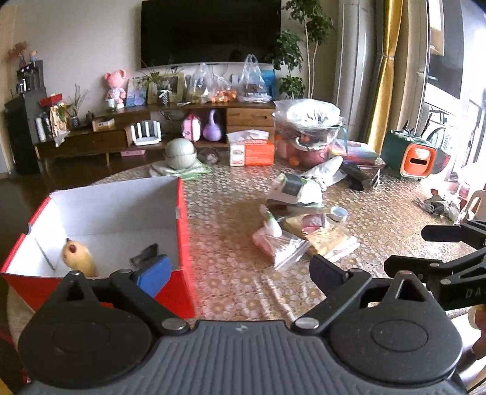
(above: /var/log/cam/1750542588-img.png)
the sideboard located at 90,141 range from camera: 168 centimeters
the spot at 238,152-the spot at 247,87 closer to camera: The spot at 238,152
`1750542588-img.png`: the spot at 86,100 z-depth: 175 centimeters
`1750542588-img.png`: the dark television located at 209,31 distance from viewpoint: 149 centimeters
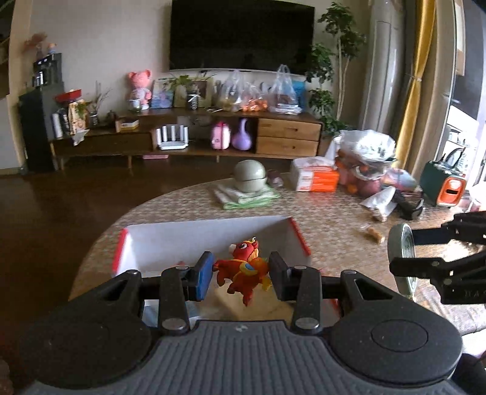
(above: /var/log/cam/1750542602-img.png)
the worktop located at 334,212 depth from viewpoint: 59 centimeters
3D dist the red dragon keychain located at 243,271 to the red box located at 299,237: 22 centimeters
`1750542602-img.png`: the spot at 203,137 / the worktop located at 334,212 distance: 164 centimeters
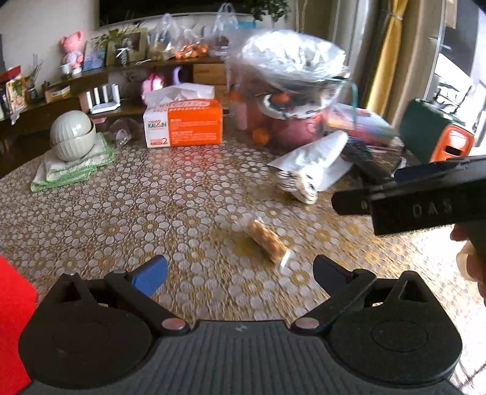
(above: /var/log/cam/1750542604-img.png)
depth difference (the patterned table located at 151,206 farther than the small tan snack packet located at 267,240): 4 centimeters
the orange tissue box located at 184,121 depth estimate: 35 centimeters
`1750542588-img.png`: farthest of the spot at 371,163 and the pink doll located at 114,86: The pink doll located at 114,86
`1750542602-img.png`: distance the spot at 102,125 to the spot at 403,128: 268 centimeters
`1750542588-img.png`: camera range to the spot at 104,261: 35 centimeters
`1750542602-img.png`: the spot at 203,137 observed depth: 199 centimeters
